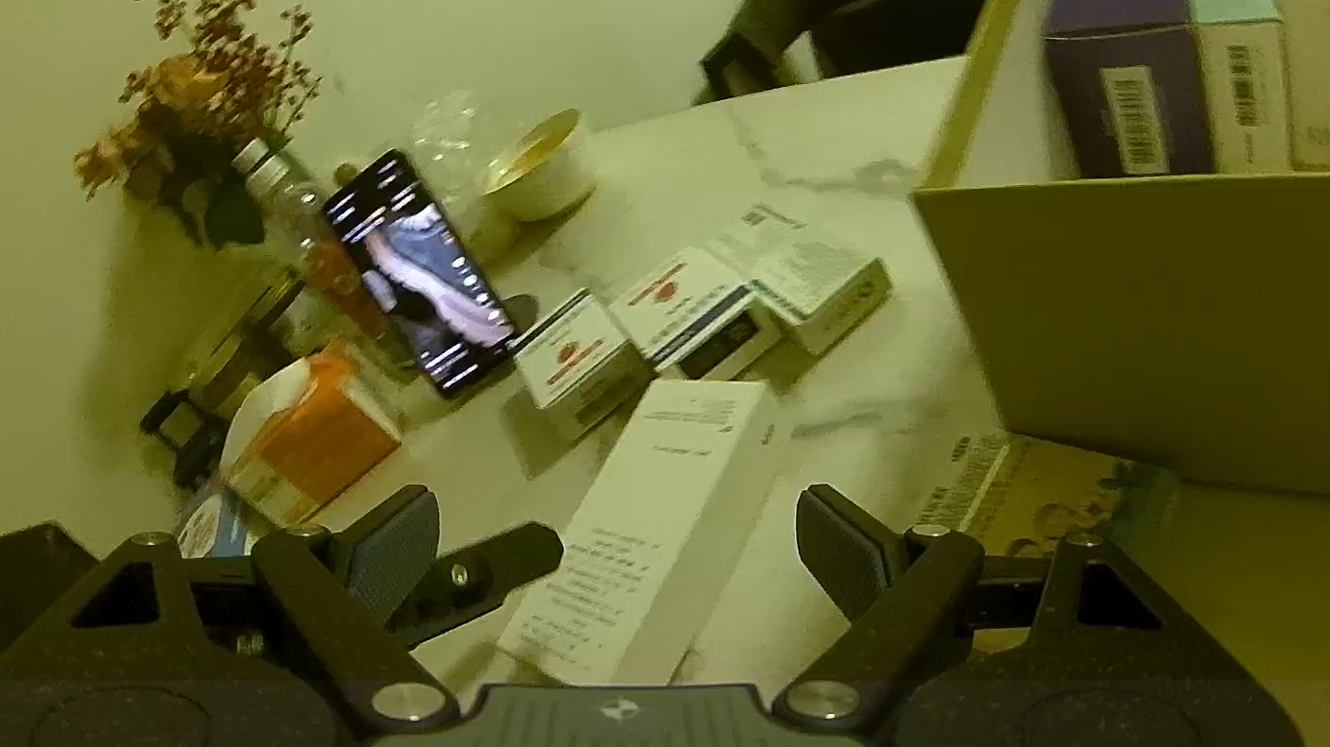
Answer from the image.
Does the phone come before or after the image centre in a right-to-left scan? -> After.
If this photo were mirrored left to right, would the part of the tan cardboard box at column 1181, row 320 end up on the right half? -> No.
